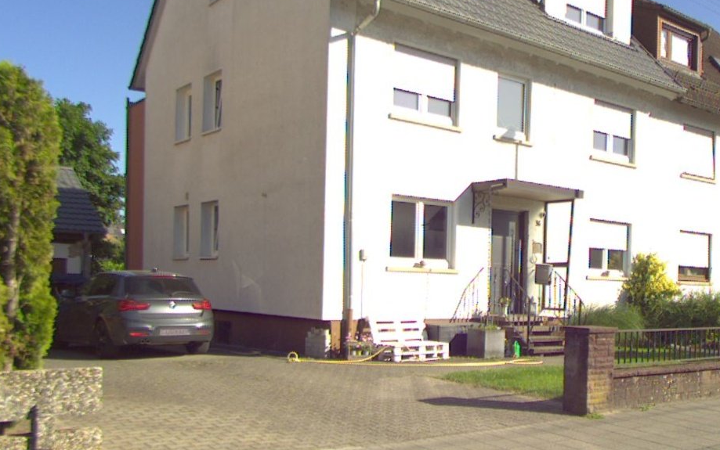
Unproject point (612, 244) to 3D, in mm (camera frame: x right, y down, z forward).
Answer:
(5915, 424, 17756)

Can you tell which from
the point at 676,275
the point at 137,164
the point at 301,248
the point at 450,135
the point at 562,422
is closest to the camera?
the point at 562,422

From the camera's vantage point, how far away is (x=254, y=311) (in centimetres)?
1588

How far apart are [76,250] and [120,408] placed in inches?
719

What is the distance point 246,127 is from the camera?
16.0m

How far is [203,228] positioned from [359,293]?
5.45 m

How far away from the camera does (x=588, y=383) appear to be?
8.19 metres

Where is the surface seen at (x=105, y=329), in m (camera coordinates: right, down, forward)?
(-4.02, 1.63, 12.91)

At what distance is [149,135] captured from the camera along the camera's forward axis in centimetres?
2071

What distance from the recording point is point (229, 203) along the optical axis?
16576mm

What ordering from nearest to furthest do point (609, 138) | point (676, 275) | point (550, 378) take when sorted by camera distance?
point (550, 378) → point (609, 138) → point (676, 275)

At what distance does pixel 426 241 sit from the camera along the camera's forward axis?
53.1 feet

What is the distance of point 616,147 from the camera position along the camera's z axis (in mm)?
18872

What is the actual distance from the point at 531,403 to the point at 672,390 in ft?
6.19

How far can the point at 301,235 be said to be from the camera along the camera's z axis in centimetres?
1404

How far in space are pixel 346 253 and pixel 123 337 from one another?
12.4 ft

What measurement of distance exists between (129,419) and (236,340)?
9.12 meters

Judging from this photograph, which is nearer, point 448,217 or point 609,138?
point 448,217

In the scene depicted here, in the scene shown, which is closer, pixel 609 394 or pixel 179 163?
pixel 609 394

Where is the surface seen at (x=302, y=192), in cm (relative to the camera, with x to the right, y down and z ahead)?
(-99, -55, 1410)

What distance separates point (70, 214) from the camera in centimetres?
2524

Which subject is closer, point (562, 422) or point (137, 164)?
point (562, 422)

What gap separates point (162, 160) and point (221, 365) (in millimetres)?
9249
